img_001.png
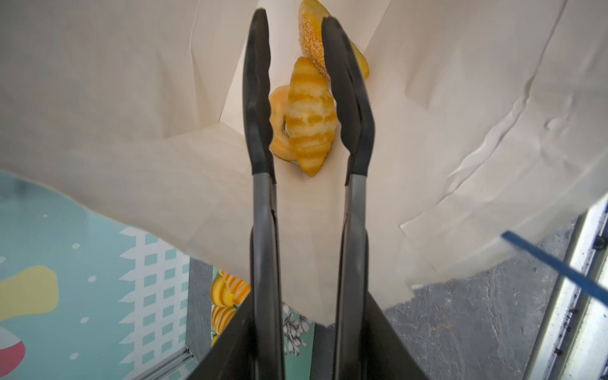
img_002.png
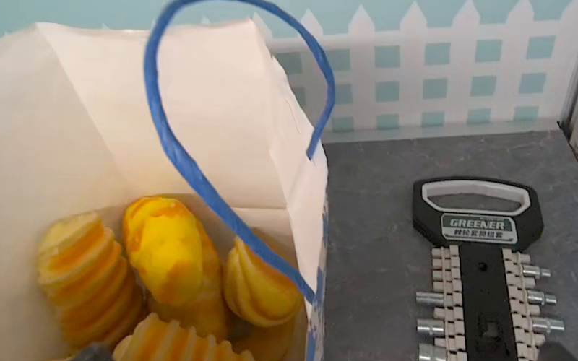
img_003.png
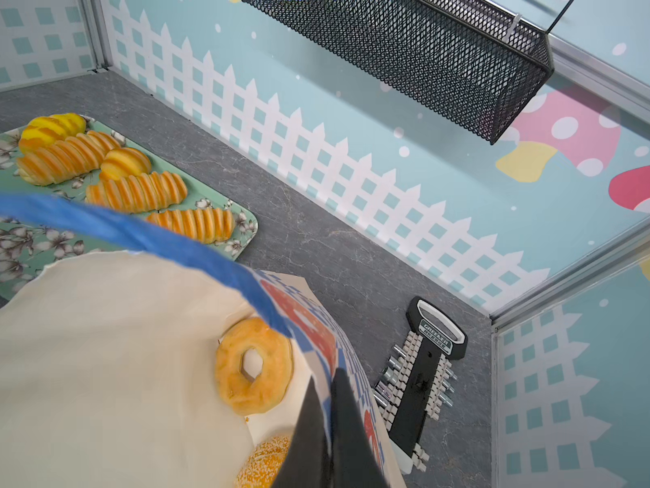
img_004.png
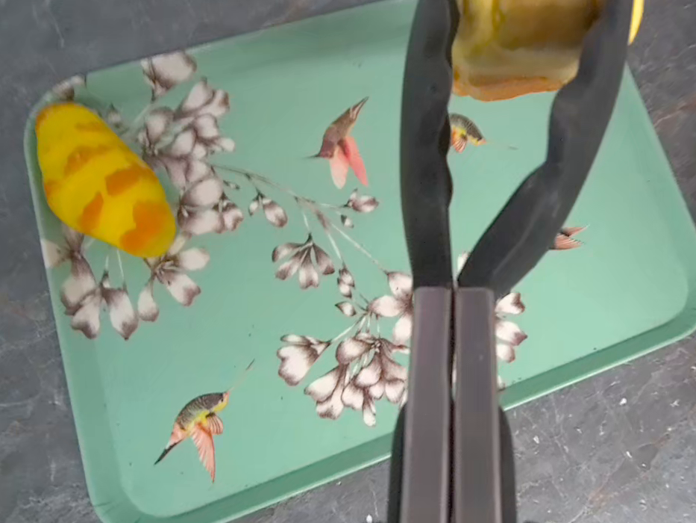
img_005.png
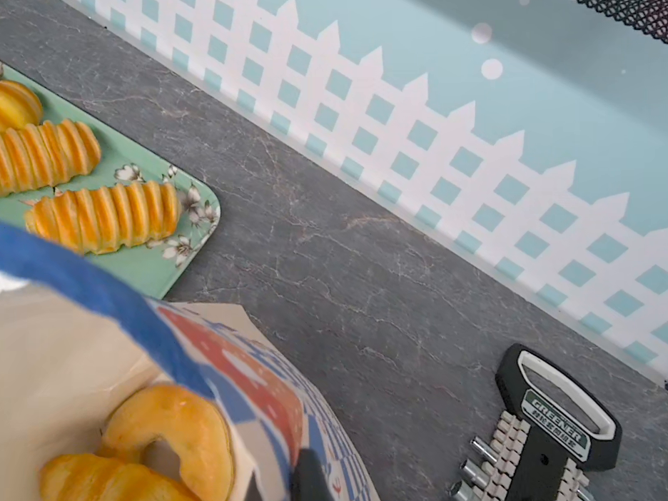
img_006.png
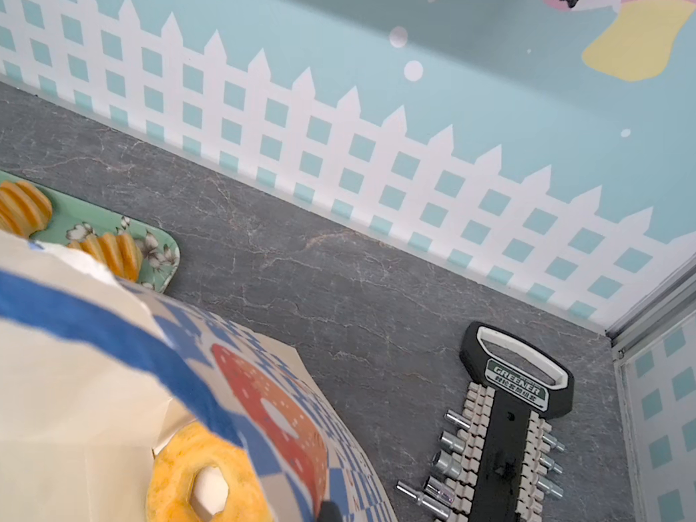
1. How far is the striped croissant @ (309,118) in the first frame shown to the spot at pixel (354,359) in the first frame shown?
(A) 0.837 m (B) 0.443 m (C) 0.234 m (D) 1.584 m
C
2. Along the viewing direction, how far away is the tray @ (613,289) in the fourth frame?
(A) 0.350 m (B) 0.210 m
A
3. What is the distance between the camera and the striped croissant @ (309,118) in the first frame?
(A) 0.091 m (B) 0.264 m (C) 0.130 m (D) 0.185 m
B
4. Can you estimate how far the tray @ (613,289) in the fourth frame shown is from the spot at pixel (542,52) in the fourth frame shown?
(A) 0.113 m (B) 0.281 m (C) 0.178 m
B
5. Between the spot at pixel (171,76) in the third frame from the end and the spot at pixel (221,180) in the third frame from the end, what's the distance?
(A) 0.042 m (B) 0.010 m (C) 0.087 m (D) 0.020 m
C
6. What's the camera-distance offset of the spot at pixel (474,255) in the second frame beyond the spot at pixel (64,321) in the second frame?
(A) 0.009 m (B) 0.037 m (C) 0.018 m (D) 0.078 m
D
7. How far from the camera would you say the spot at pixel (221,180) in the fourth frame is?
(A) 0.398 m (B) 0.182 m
A
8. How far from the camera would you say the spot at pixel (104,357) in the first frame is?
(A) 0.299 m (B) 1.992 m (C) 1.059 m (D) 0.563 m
D
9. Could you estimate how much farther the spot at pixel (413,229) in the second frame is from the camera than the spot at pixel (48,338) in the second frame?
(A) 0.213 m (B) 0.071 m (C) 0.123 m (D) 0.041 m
C
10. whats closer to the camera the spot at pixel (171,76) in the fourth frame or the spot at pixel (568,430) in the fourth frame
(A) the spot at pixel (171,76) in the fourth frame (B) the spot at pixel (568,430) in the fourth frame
B
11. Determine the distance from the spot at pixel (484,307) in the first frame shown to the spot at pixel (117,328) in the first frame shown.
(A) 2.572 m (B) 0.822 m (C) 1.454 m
B
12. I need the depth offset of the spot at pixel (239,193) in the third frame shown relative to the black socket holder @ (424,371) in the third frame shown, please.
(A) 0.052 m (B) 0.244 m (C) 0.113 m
C
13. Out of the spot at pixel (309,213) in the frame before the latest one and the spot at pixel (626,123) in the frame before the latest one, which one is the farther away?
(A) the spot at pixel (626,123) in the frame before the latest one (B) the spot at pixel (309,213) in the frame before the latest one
B
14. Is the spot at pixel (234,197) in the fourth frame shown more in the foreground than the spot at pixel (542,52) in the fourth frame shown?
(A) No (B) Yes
A
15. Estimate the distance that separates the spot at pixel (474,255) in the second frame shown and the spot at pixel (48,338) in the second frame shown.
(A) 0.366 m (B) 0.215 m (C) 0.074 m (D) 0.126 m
A
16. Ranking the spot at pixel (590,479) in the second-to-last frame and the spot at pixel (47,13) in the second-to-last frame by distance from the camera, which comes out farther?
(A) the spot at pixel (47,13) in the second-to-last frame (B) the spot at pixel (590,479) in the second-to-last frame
A
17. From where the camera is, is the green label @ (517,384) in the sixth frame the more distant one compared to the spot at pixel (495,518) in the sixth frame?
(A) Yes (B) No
A
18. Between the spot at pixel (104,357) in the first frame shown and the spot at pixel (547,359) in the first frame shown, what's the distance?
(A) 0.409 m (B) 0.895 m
B
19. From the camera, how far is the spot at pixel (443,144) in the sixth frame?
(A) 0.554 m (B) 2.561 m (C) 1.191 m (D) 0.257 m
A
